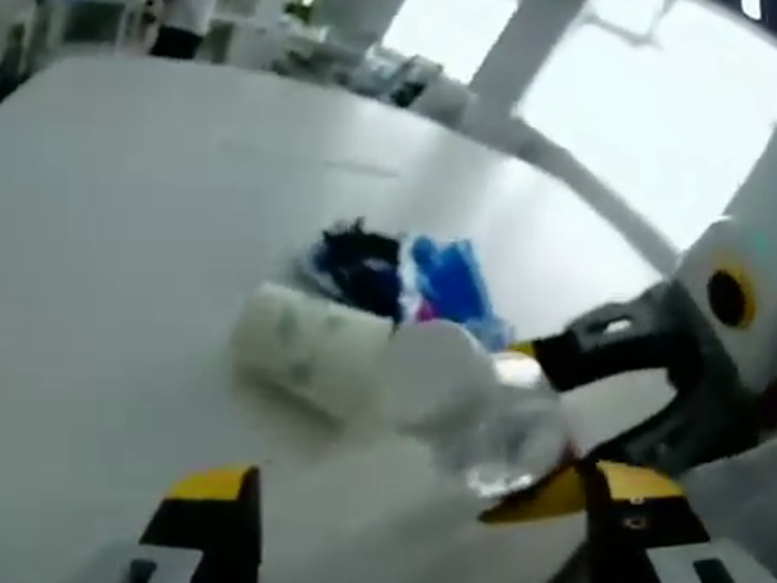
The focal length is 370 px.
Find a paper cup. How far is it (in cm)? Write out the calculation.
Pixel: (316, 348)
Edge pixels: (292, 393), (322, 300)
Apparent span = sqrt((322 - 292)^2 + (393 - 300)^2) = 98 px
Actual span: about 5.7 cm
Distance from the camera = focal length * actual span / apparent span = 370 * 5.7 / 98 = 21.5 cm
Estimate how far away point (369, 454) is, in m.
0.23
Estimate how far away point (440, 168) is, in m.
0.78
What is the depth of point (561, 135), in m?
2.37
